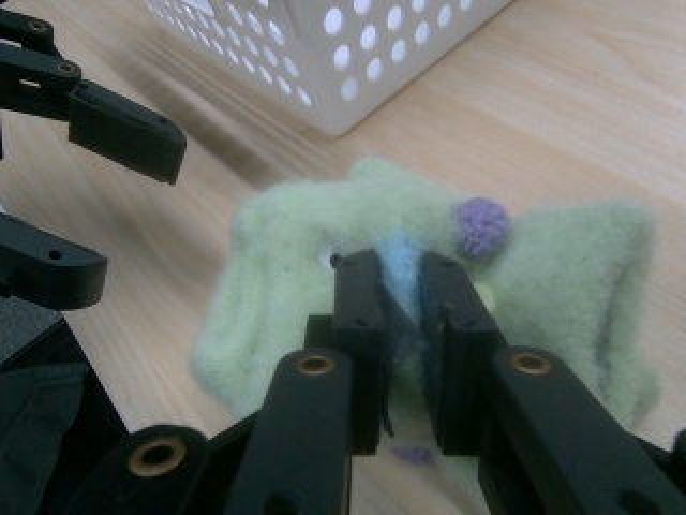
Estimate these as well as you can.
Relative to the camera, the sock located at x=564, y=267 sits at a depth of 11.1cm.
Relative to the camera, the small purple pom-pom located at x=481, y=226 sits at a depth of 12.3cm.
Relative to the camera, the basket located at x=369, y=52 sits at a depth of 19.5cm.
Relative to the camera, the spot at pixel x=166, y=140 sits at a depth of 17.2cm.
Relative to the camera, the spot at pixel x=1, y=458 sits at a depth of 25.5cm.
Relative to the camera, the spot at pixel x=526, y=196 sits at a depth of 17.7cm.
